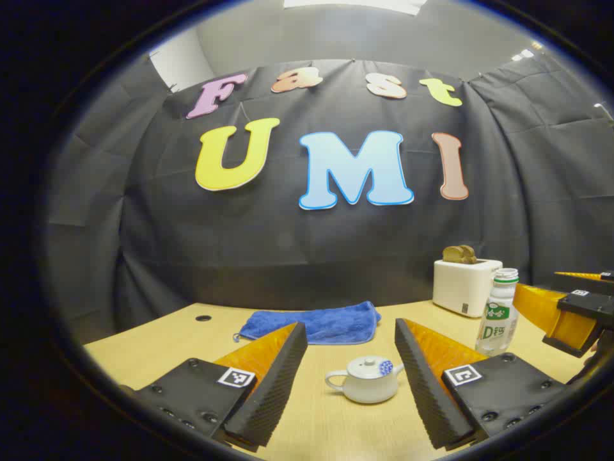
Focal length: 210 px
Q: How far is the teapot seen at (366, 379) from me, looking through this camera? A rough figure will do.
A: Approx. 19 centimetres.
Q: What's the depth to point (417, 182)? A rough figure will do.
A: Approx. 66 centimetres.
Q: Guess how far point (305, 364) is from the lens. A rough figure will do.
A: Approx. 34 centimetres.
Q: For this image, determine the depth of point (365, 150). A rough figure will do.
A: Approx. 68 centimetres.
